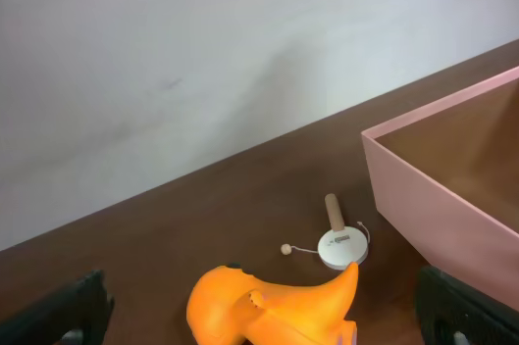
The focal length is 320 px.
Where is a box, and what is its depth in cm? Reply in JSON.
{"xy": [472, 158], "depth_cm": 35.4}
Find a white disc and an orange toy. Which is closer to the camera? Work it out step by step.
White disc: at (343, 244), depth ≈ 32.3 cm
Orange toy: at (242, 308), depth ≈ 23.5 cm
Compare the depths: 23.5 < 32.3
Closer: orange toy
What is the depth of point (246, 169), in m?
0.56
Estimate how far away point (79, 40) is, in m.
0.51
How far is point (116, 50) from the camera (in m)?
0.52
